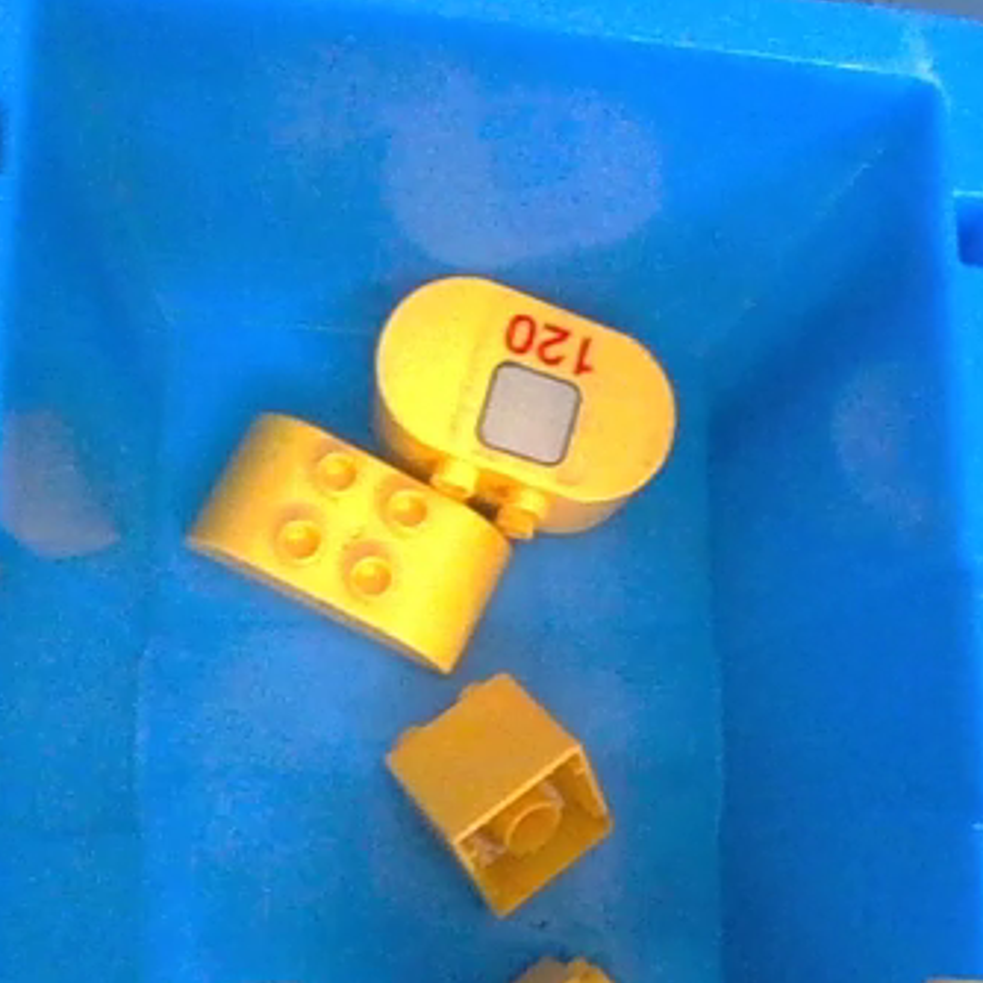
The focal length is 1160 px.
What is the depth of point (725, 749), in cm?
26.8
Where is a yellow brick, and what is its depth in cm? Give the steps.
Pixel: (307, 513)
Opposite edges: (225, 473), (483, 602)
Span in pixels = √((483 - 225)² + (602 - 473)²) = 288 px
Physical span ≈ 6.0 cm
Depth = focal length · physical span / span in pixels = 1160 · 6.0 / 288 = 24.2 cm
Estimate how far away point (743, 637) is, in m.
0.256
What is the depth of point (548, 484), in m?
0.237
